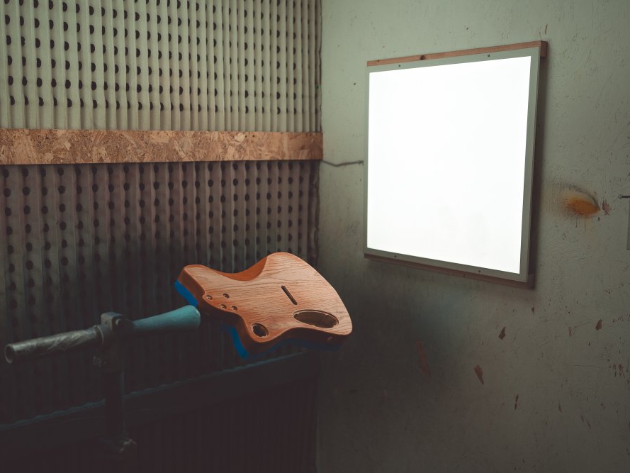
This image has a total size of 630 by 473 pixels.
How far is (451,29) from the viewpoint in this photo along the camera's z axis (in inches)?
97.9

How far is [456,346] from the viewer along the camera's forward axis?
2.62 meters

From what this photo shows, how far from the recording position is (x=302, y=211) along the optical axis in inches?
121

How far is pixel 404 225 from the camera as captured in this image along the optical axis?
271 centimetres

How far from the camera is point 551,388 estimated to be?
91.1 inches

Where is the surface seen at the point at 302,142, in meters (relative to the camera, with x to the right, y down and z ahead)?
(-0.06, -0.46, 2.98)

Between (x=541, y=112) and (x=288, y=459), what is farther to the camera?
(x=288, y=459)

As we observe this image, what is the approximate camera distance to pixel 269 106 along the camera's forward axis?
2864 millimetres

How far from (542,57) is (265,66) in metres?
1.22

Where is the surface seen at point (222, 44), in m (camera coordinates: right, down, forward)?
(-0.40, -0.83, 2.67)

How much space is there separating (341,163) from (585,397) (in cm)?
147

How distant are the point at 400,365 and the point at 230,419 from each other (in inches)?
32.6

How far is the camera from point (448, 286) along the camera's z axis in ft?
8.60

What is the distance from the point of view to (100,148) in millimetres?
2320

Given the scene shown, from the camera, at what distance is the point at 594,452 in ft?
7.24

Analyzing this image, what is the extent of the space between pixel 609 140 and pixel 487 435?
1.25 m

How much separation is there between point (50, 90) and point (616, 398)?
2270 mm

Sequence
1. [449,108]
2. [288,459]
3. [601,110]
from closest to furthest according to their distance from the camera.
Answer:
1. [601,110]
2. [449,108]
3. [288,459]

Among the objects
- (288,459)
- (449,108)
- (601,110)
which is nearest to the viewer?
(601,110)

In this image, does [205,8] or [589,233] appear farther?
[205,8]

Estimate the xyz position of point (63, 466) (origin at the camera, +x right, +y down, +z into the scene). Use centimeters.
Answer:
(-97, 89, 237)

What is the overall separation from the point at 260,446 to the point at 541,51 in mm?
2143

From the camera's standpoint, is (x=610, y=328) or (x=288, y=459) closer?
(x=610, y=328)
